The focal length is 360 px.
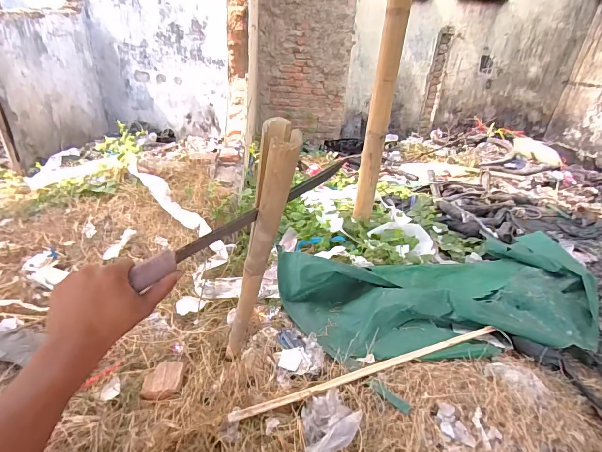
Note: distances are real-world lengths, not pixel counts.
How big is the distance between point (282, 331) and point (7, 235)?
1314mm

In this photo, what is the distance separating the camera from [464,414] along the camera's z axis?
92.3 centimetres

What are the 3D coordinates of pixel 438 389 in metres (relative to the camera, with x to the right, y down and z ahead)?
(0.377, 0.448, 0.990)

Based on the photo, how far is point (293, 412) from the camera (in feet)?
3.04

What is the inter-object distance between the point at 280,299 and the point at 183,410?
46.9 centimetres

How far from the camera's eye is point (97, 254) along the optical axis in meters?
1.40

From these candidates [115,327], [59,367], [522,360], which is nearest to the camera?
[59,367]

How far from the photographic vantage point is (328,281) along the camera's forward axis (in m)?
1.32

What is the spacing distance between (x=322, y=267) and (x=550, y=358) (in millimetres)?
769

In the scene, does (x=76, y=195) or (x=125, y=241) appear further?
(x=76, y=195)

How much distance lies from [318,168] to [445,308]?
1714 mm

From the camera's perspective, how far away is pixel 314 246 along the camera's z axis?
1568 millimetres

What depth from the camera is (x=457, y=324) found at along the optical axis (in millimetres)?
1228

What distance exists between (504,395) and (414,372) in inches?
9.09

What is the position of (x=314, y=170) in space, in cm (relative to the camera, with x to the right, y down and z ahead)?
(9.9, -42.4, 272.8)

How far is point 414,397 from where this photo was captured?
0.97 metres

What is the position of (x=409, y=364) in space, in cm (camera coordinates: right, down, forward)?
(32.2, 41.0, 106.9)

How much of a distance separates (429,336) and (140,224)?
1256mm

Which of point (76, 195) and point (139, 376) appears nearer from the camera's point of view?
point (139, 376)

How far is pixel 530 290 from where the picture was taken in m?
1.43

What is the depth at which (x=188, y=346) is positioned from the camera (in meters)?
1.10

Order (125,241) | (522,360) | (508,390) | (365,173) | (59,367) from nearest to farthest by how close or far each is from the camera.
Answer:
(59,367) → (508,390) → (522,360) → (125,241) → (365,173)

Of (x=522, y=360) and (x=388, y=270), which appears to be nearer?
(x=522, y=360)
